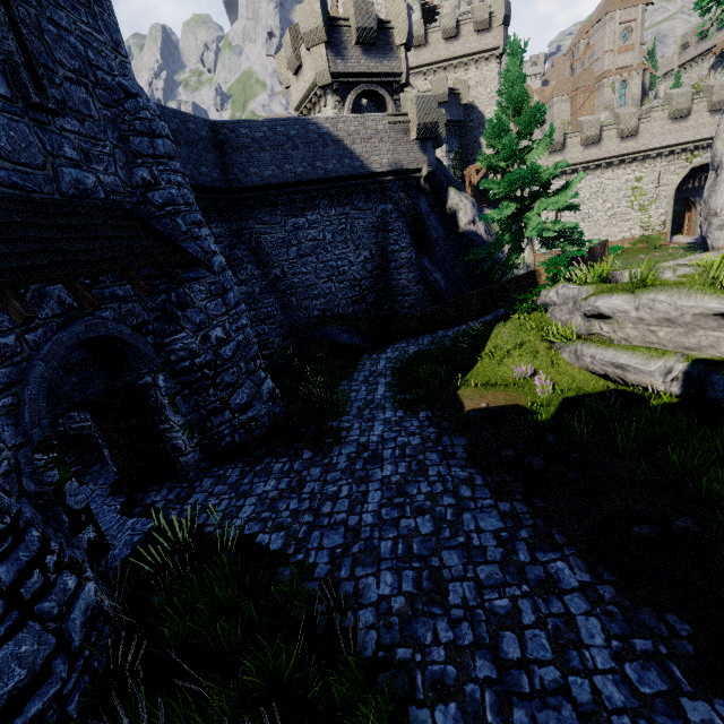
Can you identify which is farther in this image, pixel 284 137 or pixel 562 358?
pixel 284 137

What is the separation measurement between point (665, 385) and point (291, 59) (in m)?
25.5

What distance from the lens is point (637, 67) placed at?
61.8 m

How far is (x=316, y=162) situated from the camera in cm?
1686

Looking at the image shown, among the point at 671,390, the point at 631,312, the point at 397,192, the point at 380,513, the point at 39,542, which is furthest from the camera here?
the point at 397,192

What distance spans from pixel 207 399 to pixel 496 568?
7.92 metres

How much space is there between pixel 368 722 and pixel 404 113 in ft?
71.5

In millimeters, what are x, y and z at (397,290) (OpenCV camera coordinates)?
(1949, -3928, 19797)

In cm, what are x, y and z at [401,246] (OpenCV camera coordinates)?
(209, -622, 1942)

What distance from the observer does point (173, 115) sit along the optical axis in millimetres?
12992

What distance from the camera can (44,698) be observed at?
412 centimetres

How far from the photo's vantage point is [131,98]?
8797mm

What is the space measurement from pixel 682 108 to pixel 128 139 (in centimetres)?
4178

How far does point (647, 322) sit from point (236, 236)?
15526 millimetres

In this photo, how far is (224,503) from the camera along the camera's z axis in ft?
26.5

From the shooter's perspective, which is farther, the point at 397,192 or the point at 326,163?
the point at 397,192

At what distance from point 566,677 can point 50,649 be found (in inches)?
237

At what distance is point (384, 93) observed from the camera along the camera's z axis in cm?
2184

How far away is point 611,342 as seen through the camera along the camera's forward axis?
10.1m

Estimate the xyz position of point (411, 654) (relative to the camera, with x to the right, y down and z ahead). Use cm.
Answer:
(61, 364, 450)

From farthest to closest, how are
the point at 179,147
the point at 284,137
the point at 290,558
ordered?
the point at 284,137
the point at 179,147
the point at 290,558

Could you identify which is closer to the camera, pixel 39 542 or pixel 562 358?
pixel 39 542

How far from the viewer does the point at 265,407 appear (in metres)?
11.4
